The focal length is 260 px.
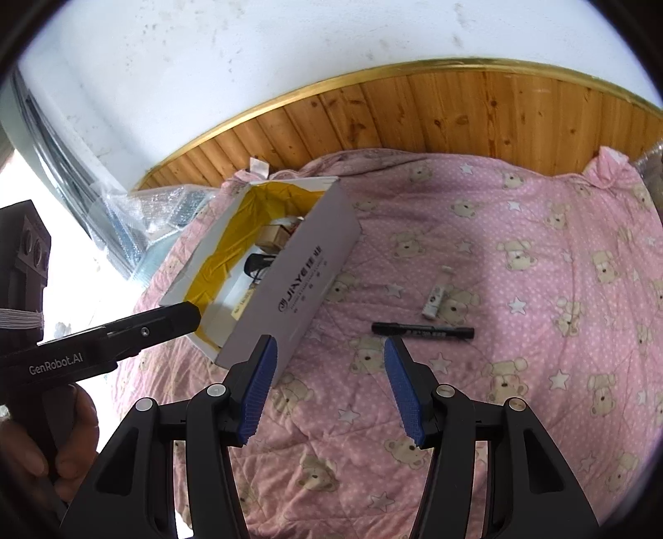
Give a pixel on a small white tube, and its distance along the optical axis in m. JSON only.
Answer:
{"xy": [433, 299], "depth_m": 0.316}

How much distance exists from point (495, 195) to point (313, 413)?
446 millimetres

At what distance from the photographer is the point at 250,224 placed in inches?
20.18

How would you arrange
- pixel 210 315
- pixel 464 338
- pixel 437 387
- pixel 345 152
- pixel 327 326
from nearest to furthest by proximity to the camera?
1. pixel 437 387
2. pixel 464 338
3. pixel 327 326
4. pixel 210 315
5. pixel 345 152

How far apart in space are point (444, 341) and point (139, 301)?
813mm

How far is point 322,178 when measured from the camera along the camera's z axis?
380 millimetres

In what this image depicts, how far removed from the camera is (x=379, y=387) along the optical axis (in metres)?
0.287

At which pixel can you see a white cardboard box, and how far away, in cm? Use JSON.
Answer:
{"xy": [298, 282], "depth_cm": 34.2}

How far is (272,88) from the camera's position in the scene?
0.437 m

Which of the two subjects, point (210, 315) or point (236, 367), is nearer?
point (236, 367)

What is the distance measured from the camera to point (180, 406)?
0.226 ft

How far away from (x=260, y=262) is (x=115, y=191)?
953 millimetres

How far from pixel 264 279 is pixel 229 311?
223 mm

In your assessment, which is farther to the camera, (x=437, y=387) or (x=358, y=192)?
(x=358, y=192)

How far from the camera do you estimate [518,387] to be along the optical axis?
207 mm

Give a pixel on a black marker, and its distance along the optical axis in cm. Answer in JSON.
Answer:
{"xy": [423, 331], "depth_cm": 29.7}

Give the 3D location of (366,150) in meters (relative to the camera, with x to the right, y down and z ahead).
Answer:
(0.081, -0.263, 0.494)

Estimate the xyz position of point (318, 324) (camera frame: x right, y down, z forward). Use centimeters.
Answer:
(-1.4, 7.3, 37.3)

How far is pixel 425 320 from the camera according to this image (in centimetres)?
31.5

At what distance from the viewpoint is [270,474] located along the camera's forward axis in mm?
261
